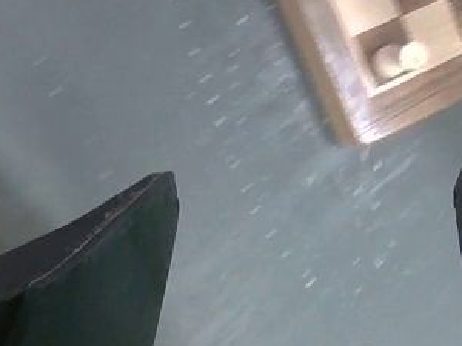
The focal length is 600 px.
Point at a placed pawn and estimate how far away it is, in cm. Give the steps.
Position in the image: (391, 62)
Edge pixels: (372, 68), (426, 48)
Size in the image = sqrt((426 - 372)^2 + (68 - 48)^2) = 58 px
Physical size: about 3.3 cm
Depth = focal length * physical size / size in the image = 600 * 3.3 / 58 = 34.1 cm
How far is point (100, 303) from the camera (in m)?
0.098
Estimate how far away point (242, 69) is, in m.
0.325
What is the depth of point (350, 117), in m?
0.317
